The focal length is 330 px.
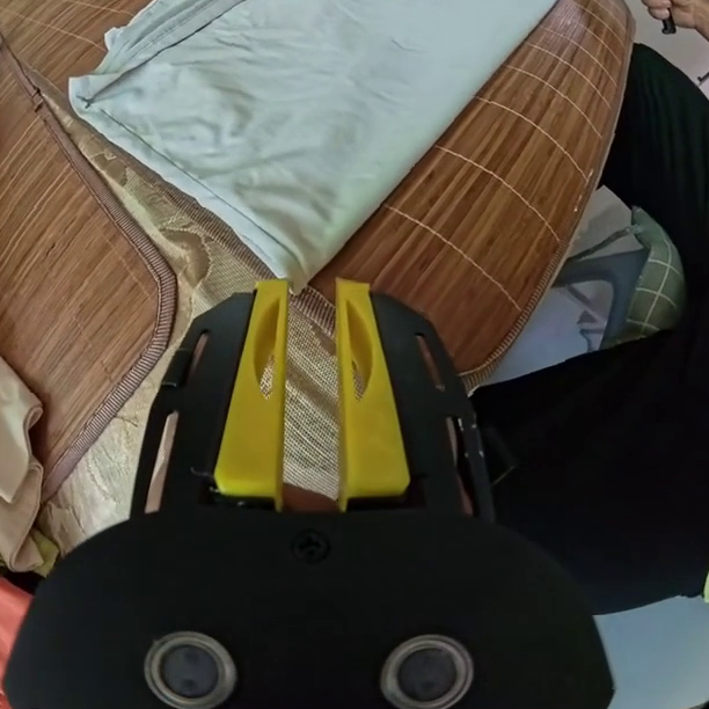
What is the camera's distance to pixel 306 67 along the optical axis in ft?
0.625

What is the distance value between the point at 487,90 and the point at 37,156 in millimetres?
425

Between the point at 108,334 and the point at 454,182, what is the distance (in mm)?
257

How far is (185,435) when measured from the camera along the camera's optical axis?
6.9 centimetres

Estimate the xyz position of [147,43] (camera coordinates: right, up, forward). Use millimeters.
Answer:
(-190, 288, 171)

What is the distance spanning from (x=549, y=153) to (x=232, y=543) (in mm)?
276

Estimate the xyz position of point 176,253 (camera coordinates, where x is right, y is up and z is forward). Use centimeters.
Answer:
(-11.9, 6.5, 19.0)

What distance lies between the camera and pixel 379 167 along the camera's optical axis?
18.2 cm

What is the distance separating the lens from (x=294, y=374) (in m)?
0.174

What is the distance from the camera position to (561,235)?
19.5 centimetres

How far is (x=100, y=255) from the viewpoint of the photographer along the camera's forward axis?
188 millimetres

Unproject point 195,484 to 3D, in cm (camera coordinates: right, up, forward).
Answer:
(-3.2, -2.9, 6.1)

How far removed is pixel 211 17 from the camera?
182 mm

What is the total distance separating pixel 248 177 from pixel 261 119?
0.180 ft

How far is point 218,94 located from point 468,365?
0.861ft

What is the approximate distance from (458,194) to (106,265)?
9.92 inches

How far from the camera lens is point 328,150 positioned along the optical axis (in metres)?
0.183

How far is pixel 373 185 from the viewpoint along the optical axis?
18.0 cm
